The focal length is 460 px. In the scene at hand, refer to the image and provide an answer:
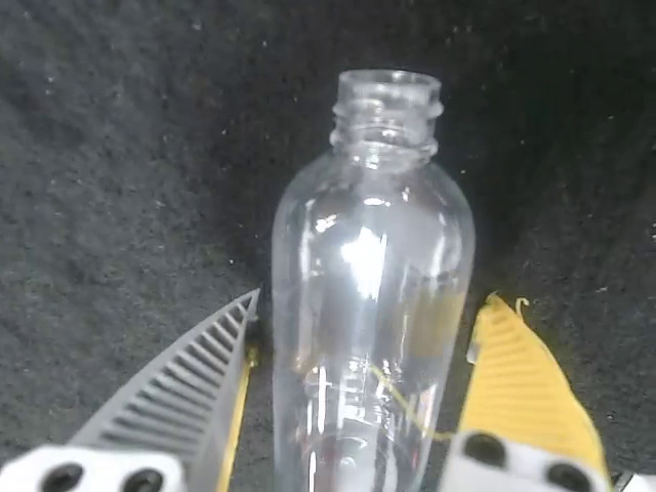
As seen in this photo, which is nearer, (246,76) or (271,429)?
(246,76)

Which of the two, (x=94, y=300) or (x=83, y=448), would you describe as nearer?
(x=83, y=448)

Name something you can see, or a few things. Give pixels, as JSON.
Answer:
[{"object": "bare bottle", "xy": [374, 205]}]

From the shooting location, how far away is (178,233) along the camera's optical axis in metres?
0.119

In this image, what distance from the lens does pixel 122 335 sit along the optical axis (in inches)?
5.23

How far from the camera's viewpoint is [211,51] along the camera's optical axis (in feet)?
0.327

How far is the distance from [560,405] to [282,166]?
76 millimetres

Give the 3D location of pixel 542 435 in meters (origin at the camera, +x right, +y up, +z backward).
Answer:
(0.039, -0.034, -0.080)

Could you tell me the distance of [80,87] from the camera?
102 mm

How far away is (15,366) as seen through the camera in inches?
5.38

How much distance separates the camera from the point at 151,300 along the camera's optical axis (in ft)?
0.420

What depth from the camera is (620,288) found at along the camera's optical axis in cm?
13.3

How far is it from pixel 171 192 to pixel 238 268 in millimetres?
26

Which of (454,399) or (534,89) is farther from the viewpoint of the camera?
(454,399)

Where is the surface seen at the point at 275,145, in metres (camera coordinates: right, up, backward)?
(-0.010, 0.022, -0.109)

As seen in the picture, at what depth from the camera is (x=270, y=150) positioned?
110 millimetres

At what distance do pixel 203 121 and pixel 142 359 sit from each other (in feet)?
0.241

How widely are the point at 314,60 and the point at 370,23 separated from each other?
14 mm
